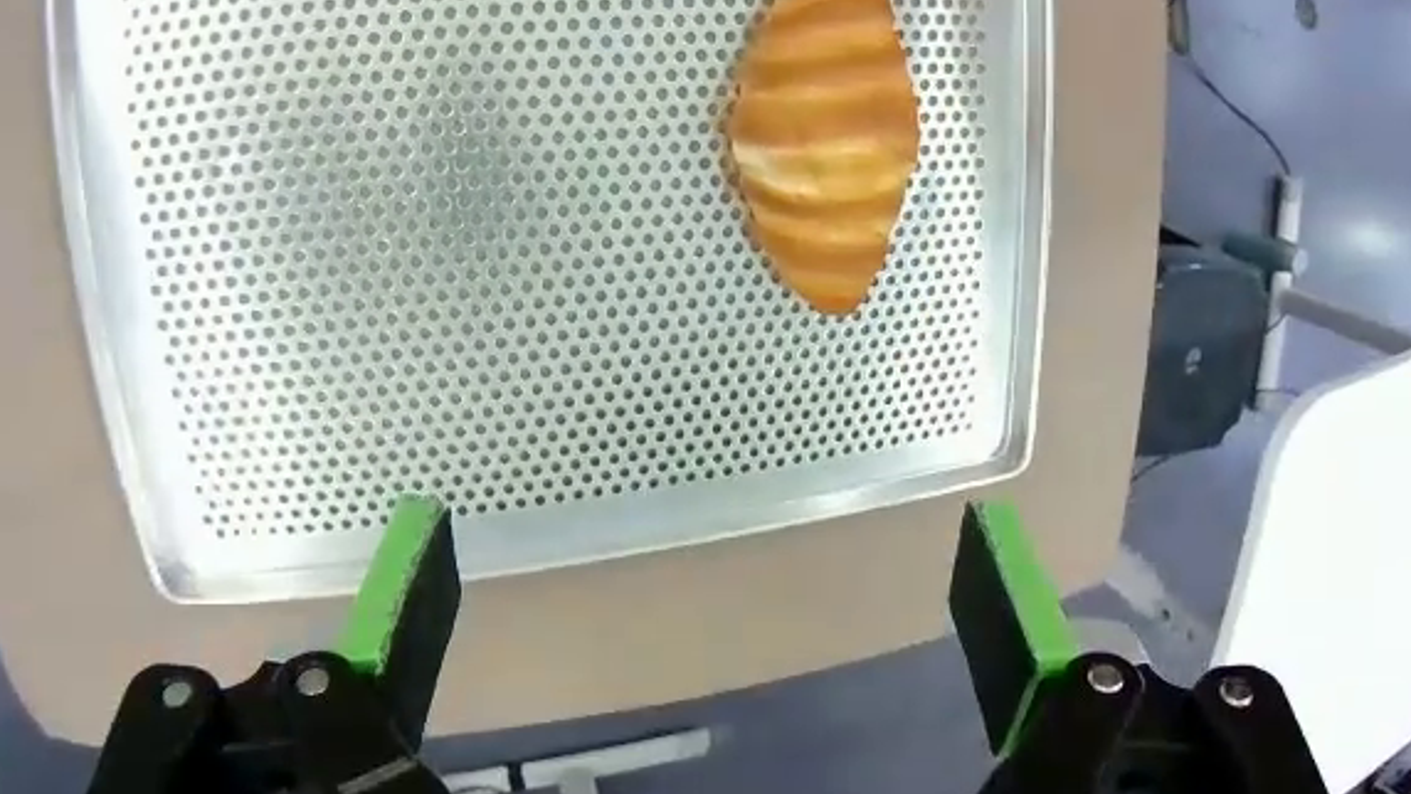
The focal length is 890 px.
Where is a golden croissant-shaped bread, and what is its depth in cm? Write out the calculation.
Pixel: (820, 124)
Opposite edges: (726, 123), (916, 123)
Span in pixels = 916 − 726 = 190 px
True span ≈ 7.0 cm
Distance from the camera = focal length × true span ÷ span in pixels = 890 × 7.0 ÷ 190 = 32.8 cm
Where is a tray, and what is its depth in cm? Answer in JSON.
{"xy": [393, 50], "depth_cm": 30.4}
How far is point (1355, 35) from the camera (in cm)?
160.0
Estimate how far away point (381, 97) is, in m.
0.31
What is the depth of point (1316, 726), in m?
0.62
